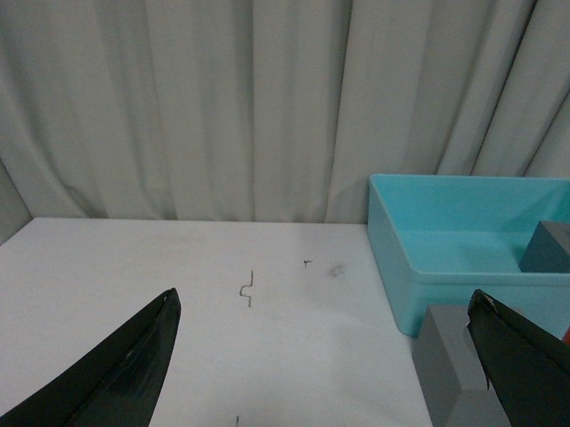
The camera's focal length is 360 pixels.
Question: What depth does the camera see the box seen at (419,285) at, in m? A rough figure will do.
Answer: 0.36

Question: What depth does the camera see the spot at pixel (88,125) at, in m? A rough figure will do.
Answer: 0.50

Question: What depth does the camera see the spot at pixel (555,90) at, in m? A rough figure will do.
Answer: 0.48

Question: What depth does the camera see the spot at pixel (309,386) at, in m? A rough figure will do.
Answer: 0.35

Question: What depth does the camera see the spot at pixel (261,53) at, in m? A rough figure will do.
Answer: 0.45

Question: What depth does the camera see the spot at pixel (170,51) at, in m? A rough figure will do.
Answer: 0.44

